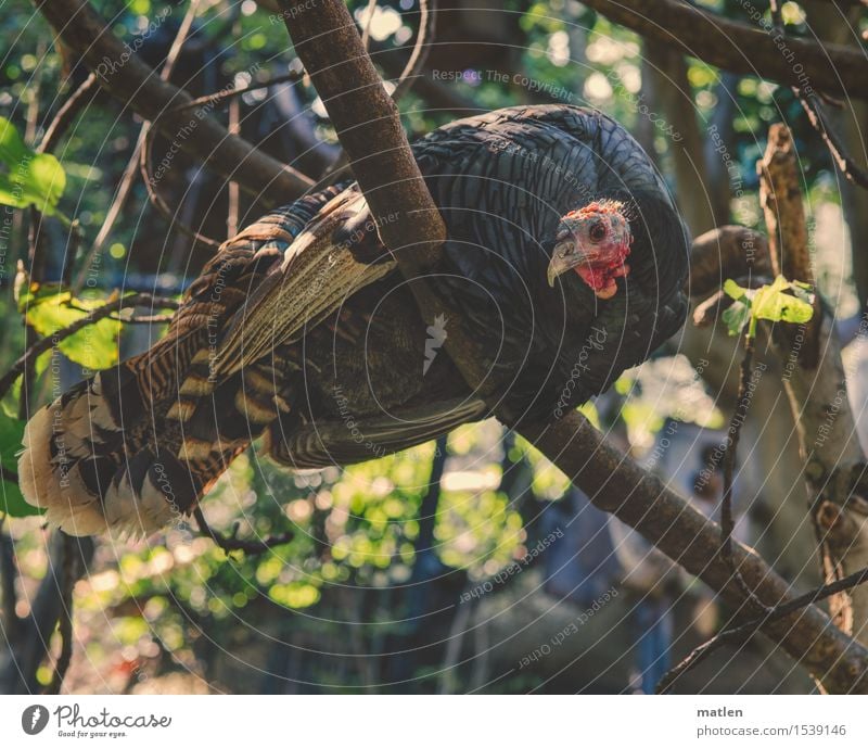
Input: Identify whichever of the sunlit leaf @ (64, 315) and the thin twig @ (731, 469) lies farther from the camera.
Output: Between the sunlit leaf @ (64, 315) and the thin twig @ (731, 469), the more distant from the lens is the sunlit leaf.
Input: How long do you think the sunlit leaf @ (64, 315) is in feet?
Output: Measured along its longest side, the sunlit leaf @ (64, 315) is about 0.5 feet.
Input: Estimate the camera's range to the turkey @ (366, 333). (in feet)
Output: The camera sees the turkey @ (366, 333) at a depth of 4.8 feet.
